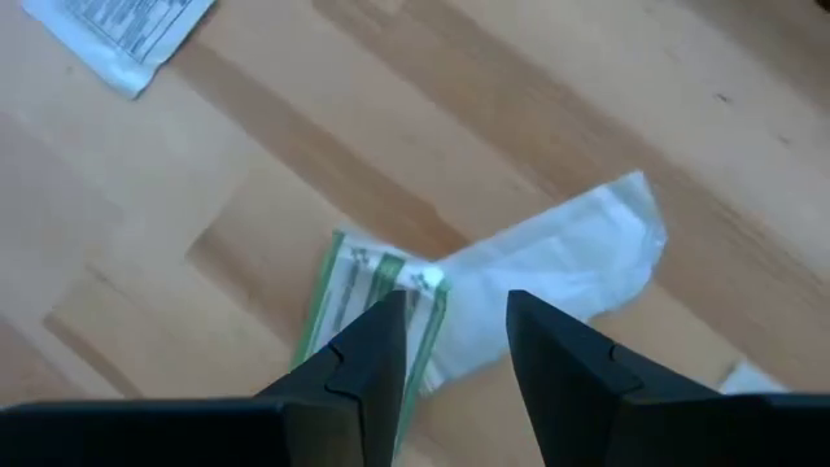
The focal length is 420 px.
If the plain white wrapper located at (569,260) were pushed sideways until it fit snugly against the green-white strip located at (341,292), which way would it travel in the photo, left or right?
=> Left.
To carry something from the green-white strip located at (341,292) over to the plain white wrapper located at (569,260), which direction in the camera image does the arm travel, right or left?
=> Right.
